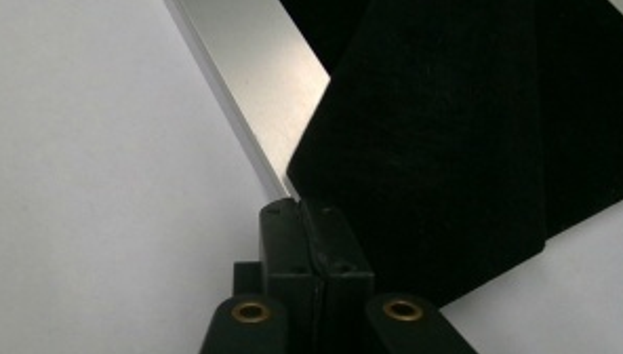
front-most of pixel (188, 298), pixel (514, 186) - Pixel (188, 298).
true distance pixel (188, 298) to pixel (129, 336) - 1.6 centimeters.
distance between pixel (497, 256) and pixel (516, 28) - 7.7 centimeters.
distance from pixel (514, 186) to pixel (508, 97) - 2.9 centimeters.
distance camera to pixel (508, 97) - 14.3 centimeters.
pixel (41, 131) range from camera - 11.9 centimeters.
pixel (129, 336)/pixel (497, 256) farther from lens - Pixel (497, 256).
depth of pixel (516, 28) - 15.5 centimeters.
